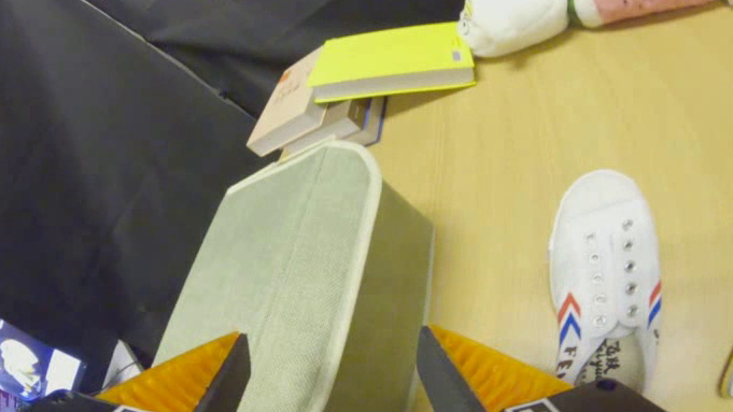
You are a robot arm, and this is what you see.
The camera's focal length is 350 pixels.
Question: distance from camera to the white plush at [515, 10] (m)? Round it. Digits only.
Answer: 0.36

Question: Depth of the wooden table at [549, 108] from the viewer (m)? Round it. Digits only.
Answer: 0.37

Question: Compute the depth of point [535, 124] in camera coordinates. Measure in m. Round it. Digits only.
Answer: 0.37

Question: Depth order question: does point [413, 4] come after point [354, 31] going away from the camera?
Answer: nope

